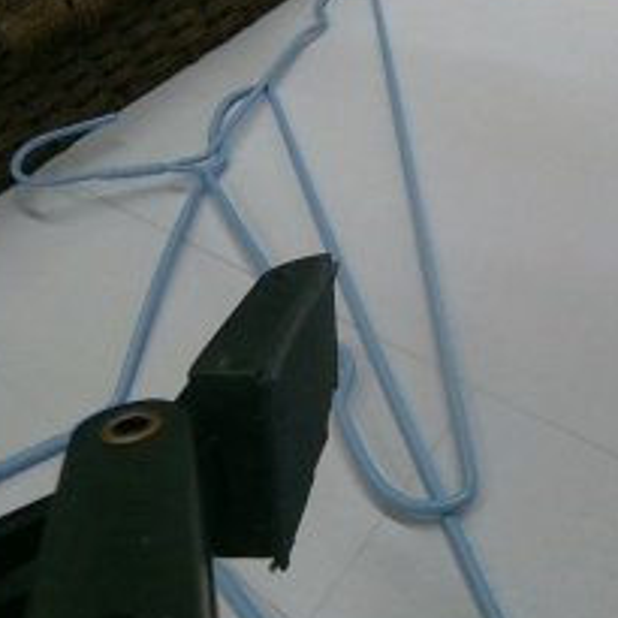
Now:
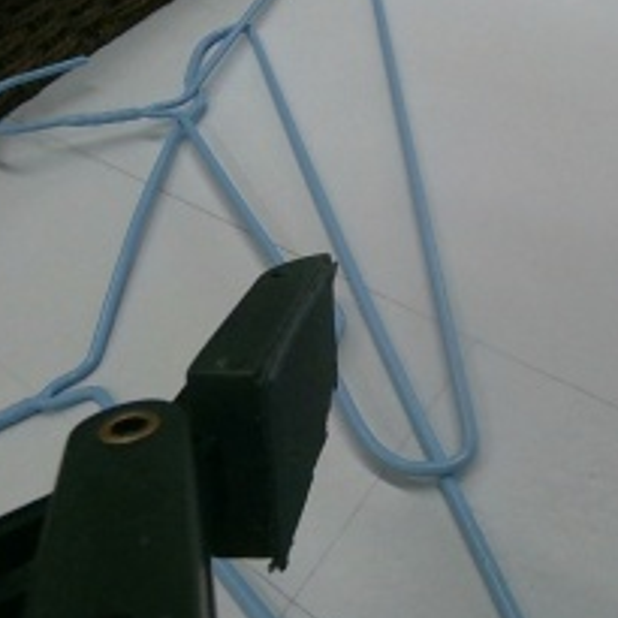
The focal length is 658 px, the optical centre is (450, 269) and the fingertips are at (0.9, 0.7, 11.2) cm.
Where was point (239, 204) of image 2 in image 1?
[256, 254]
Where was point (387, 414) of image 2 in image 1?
[393, 454]
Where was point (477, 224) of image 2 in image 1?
[480, 277]
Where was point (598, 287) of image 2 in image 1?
[595, 337]
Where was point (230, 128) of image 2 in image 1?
[249, 182]
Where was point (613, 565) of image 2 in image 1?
[603, 600]
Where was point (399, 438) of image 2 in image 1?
[404, 478]
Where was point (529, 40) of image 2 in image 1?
[530, 103]
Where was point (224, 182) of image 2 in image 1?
[243, 233]
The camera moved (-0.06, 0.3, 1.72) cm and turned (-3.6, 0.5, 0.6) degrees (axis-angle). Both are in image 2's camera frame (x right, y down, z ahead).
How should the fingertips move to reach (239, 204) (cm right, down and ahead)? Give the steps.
Match in image 1: (256, 254)
Lens distortion: small, but the shift is too small to rely on once the turn is undone
Estimated depth: about 26.8 cm
Right of the camera = (x - centre x) * depth / focal length = (239 - 450) * 26.8 / 658 = -8.6 cm
Down from the camera = (y - centre y) * depth / focal length = (204 - 269) * 26.8 / 658 = -2.6 cm
Offset = (right, down, depth) - fingertips = (-8.6, -2.6, 26.8) - (0.9, 0.7, 11.2) = (-9.5, -3.3, 15.6) cm
Would the fingertips close on that exact spot? no
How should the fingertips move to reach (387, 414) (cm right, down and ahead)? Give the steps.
Match in image 1: (393, 454)
Lens distortion: small
Corrected for the turn = (393, 454) rotated by (3.6, -0.5, -0.6) degrees = (390, 411)
Shift in x = 390 - 387 = 3 px, too small to triangulate
Estimated depth: about 20.4 cm
Right of the camera = (x - centre x) * depth / focal length = (387 - 450) * 20.4 / 658 = -2.0 cm
Down from the camera = (y - centre y) * depth / focal length = (414 - 269) * 20.4 / 658 = 4.5 cm
Offset = (right, down, depth) - fingertips = (-2.0, 4.5, 20.4) - (0.9, 0.7, 11.2) = (-2.9, 3.8, 9.2) cm
Would the fingertips close on that exact spot? no
